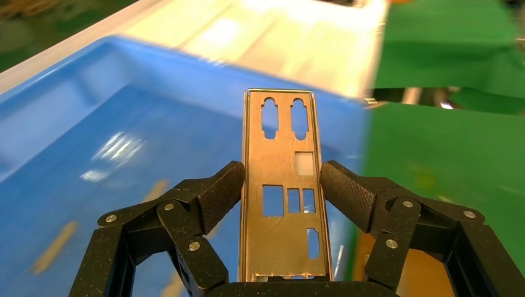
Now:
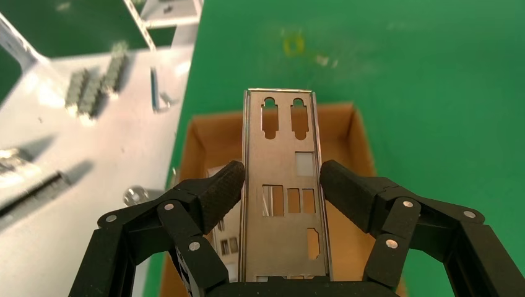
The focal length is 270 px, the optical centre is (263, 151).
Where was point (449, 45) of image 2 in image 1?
out of view
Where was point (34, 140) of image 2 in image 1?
hidden
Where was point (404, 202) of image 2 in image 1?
on the gripper
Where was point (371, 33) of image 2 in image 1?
[477, 187]
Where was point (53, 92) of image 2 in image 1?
hidden
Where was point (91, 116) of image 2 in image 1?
hidden
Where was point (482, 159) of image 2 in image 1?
out of view
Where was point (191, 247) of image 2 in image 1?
on the gripper
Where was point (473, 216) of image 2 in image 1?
on the gripper
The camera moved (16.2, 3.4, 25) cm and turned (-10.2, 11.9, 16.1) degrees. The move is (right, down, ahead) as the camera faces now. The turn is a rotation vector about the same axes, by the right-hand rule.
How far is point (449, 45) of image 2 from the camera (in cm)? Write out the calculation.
Match in image 1: out of view, so can't triangulate
Depth by eye ≈ 38.2 cm
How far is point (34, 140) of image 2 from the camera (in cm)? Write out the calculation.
Match in image 1: hidden, so can't triangulate
Depth by eye ≈ 51.8 cm
